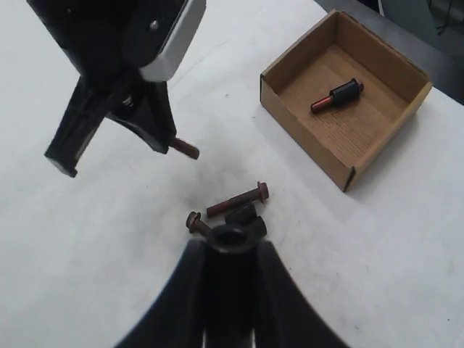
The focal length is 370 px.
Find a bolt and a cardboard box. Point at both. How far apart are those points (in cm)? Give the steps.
Bolt: at (259, 193), depth ≈ 34.3 cm
Cardboard box: at (344, 138), depth ≈ 36.9 cm
Offset across the image ≈ 10.1 cm
Depth offset = 36.9 − 34.3 = 2.6 cm
Distance = √(offset across the image² + depth offset²) = √(10.1² + 2.6²) = 10.4 cm
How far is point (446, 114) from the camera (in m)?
0.365
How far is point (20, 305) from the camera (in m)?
0.334
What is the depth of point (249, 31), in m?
0.448
